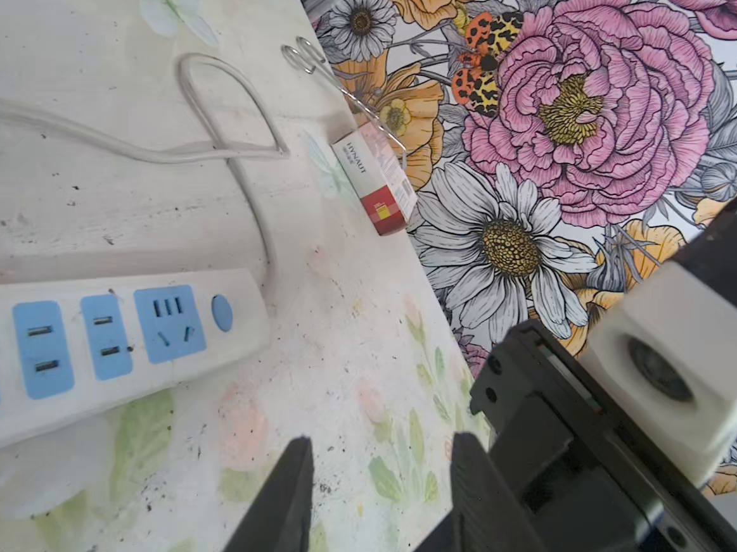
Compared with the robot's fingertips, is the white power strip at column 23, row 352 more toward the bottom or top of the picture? top
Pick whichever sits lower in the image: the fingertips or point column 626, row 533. point column 626, row 533
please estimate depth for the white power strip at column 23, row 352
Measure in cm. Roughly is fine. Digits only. 16
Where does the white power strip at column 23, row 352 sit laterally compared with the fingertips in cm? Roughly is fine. left by 13
